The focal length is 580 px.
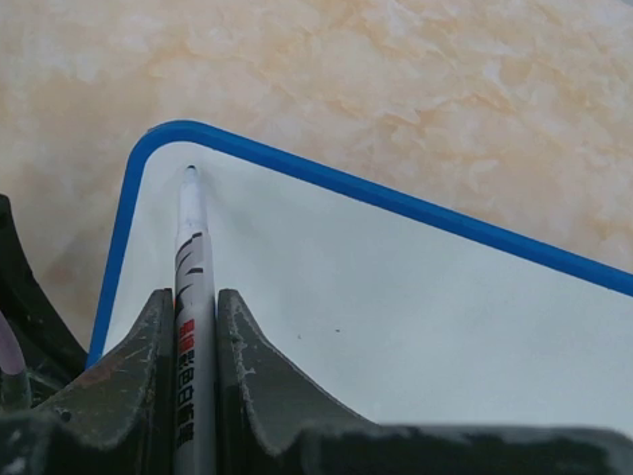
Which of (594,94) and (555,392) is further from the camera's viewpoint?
(594,94)

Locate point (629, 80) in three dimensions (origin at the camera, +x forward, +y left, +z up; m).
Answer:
(0.431, -0.209, 0.107)

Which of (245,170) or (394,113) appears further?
(394,113)

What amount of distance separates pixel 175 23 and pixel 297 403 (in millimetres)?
340

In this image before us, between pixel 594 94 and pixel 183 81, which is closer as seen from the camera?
pixel 183 81

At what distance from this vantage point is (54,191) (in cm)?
32.9

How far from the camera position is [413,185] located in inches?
15.01

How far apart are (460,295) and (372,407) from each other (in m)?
0.055

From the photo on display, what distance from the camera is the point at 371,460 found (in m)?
0.034

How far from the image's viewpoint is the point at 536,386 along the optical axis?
8.69 inches

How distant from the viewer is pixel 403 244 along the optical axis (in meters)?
0.195

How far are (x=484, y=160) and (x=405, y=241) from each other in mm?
221

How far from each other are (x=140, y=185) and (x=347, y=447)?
6.43 inches

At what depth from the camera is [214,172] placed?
18.1 centimetres

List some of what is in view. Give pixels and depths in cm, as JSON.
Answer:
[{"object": "white marker", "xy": [191, 248], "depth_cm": 14.7}]

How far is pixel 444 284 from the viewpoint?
20.2 cm

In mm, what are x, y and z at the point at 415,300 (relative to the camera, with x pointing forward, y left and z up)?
(204, -32, -21)

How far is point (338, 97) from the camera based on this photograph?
1.251 ft
